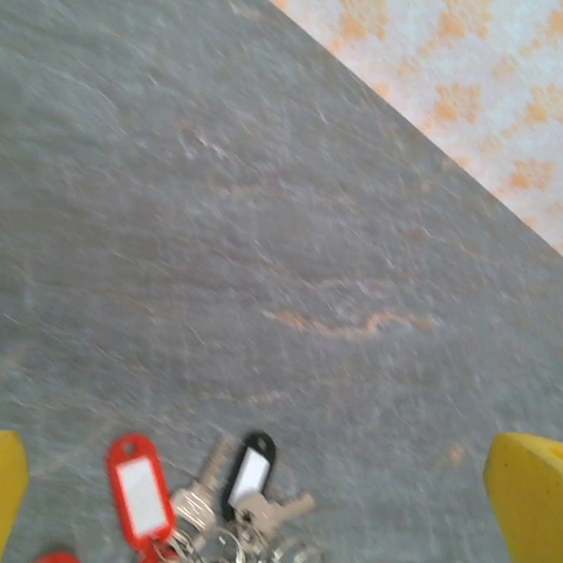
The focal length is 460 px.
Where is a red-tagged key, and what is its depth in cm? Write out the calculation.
Pixel: (140, 489)
Edge pixels: (114, 498), (165, 485)
Apparent span = sqrt((165 - 114)^2 + (498 - 485)^2) = 53 px
Physical span ≈ 2.3 cm
Depth = focal length * physical span / apparent span = 460 * 2.3 / 53 = 20.0 cm
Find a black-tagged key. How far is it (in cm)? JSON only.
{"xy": [250, 469], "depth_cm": 23.6}
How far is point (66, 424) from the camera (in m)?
0.198
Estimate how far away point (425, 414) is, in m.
0.333
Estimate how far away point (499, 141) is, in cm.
52.4
